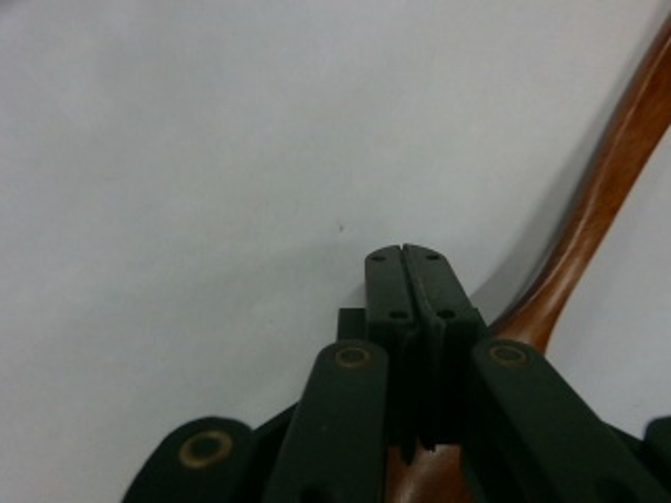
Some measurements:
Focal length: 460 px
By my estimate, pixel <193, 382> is 11.2 centimeters from the camera.
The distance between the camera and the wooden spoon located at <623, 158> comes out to 11.5 centimeters.
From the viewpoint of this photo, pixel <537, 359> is 6.8 centimeters away.
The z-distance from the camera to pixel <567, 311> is 11.8 centimeters.
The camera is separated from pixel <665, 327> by 12.0 centimeters.
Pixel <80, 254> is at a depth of 11.1 centimeters.
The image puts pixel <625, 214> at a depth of 11.9 centimeters.
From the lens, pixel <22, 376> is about 11.0 centimeters away.
